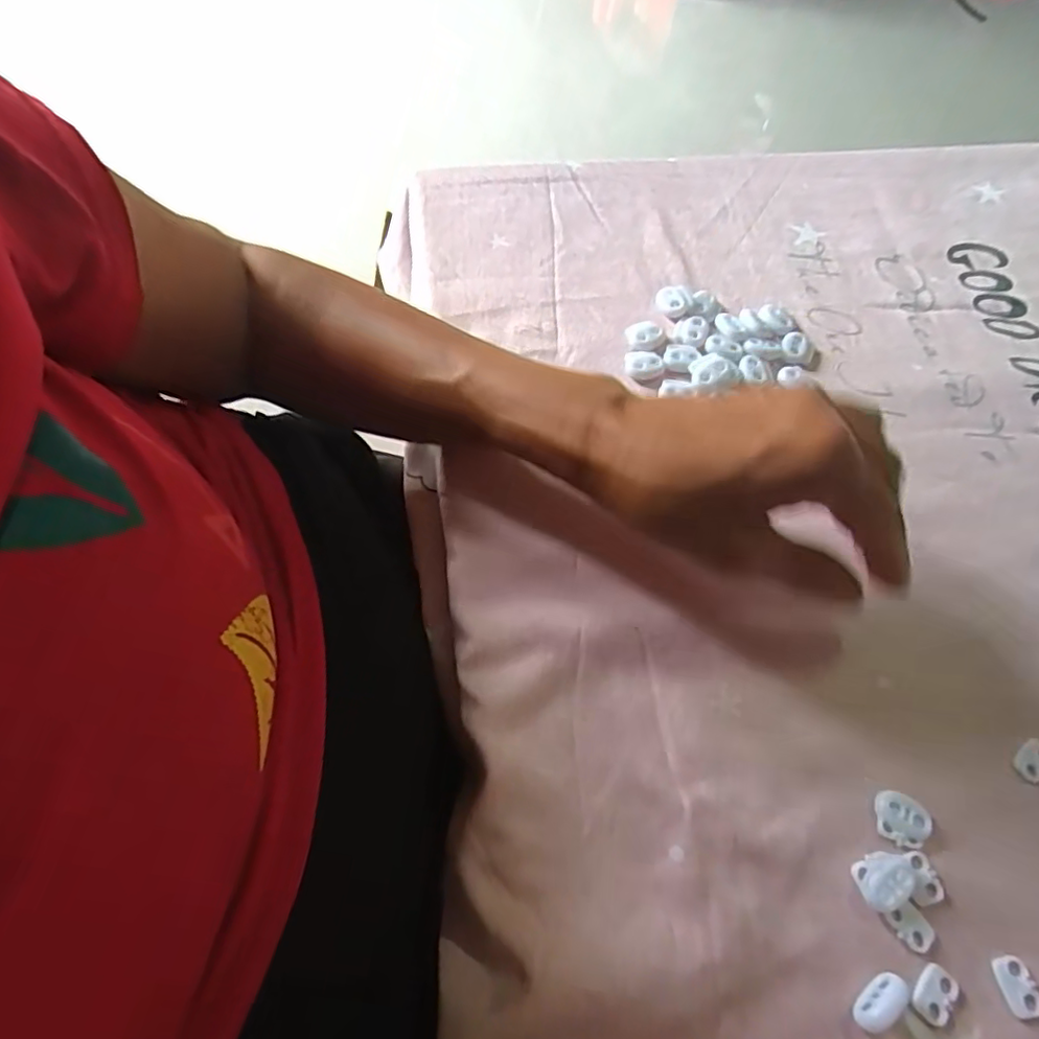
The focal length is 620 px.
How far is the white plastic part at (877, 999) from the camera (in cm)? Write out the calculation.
Endpoints: (901, 977), (862, 1029)
Real span ≈ 2.3 cm
Span in pixels = sqrt((901 - 862)^2 + (1029 - 977)^2) = 65 px
Distance from the camera = focal length * real span / span in pixels = 620 * 2.3 / 65 = 21.9 cm
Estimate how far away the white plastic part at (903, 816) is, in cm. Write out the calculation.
Endpoints: (876, 820), (932, 820)
Real span ≈ 2.3 cm
Span in pixels = 932 - 876 = 56 px
Distance from the camera = focal length * real span / span in pixels = 620 * 2.3 / 56 = 25.5 cm
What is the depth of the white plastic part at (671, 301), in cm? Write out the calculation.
Endpoints: (654, 303), (693, 303)
Real span ≈ 2.3 cm
Span in pixels = 693 - 654 = 39 px
Distance from the camera = focal length * real span / span in pixels = 620 * 2.3 / 39 = 36.6 cm
